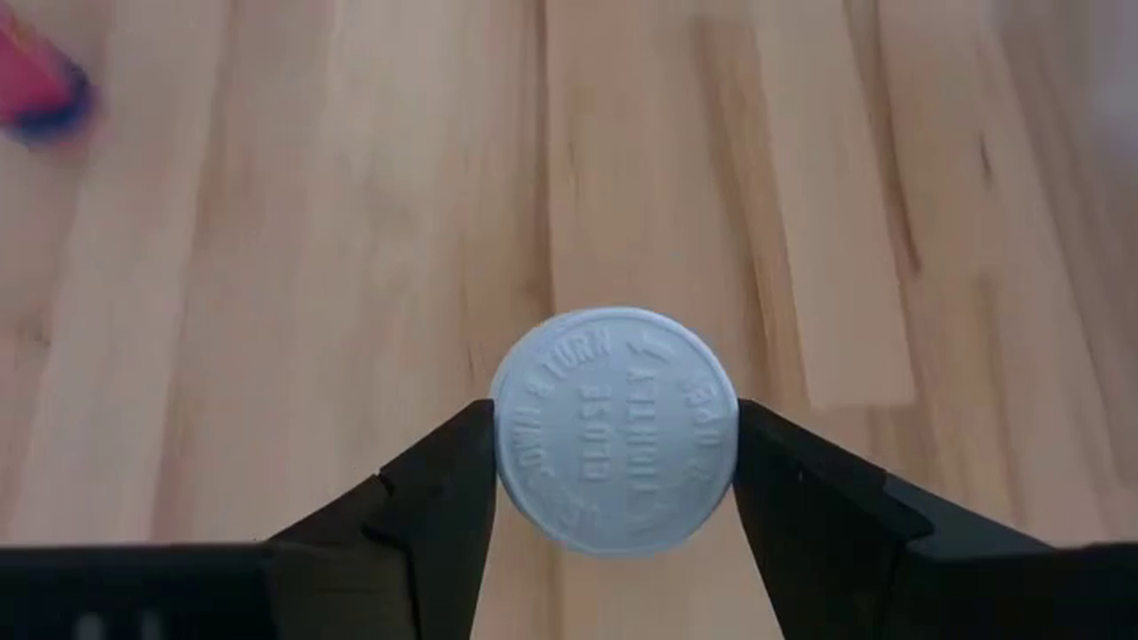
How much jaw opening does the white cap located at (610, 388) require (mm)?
Around 40 mm
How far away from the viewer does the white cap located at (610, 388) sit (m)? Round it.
Around 0.09 m
